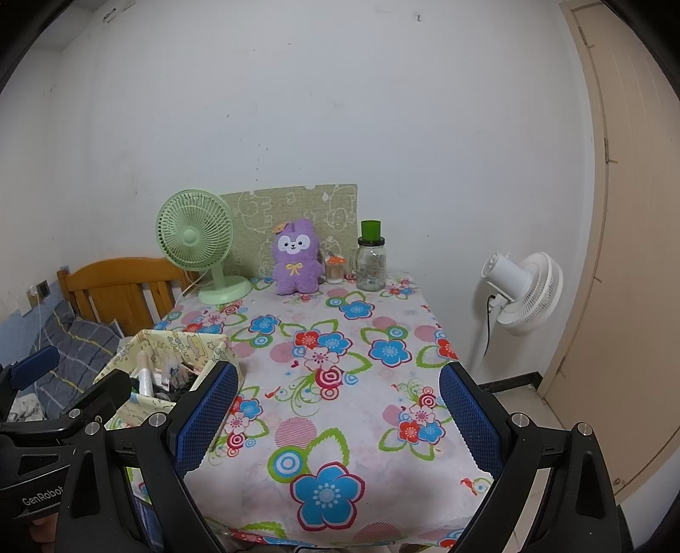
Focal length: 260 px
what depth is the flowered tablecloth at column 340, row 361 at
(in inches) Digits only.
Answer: 18.0
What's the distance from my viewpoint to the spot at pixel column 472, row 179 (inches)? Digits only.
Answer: 28.0
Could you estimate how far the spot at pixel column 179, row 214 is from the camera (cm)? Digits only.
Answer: 53.1
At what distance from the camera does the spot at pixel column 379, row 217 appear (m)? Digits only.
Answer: 0.772
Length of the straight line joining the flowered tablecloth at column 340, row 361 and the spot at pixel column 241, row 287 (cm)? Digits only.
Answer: 42.1
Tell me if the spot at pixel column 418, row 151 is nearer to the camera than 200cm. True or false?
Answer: true
